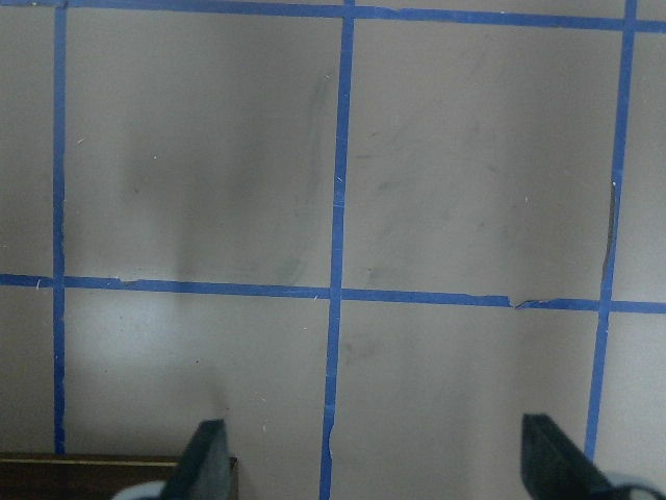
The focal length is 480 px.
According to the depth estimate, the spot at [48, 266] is 422 millimeters from the camera.
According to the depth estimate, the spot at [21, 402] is 434 millimeters from the camera.
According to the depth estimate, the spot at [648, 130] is 408 millimeters from the camera.
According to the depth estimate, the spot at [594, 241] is 418 millimeters from the camera.
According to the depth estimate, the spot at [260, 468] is 439 millimeters from the camera.
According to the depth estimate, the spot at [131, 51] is 404 millimeters from the camera.
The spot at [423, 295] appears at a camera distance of 423 millimeters.
